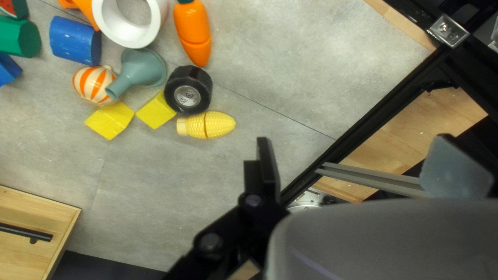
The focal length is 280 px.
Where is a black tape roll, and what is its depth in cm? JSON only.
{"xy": [189, 85], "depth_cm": 32.4}
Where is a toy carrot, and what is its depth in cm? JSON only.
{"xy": [189, 11], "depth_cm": 27.1}
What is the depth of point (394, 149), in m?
0.425
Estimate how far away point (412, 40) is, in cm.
31.4
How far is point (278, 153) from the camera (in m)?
0.447
